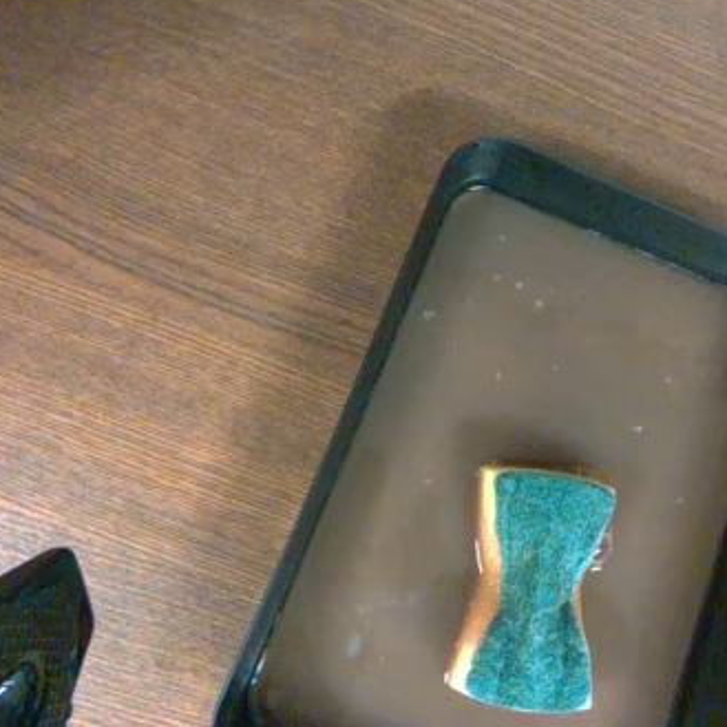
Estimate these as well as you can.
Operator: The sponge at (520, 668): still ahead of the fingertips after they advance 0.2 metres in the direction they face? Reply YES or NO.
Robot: NO.
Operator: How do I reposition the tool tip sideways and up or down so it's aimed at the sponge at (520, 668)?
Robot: 0.029 metres to the right; 0.167 metres down.
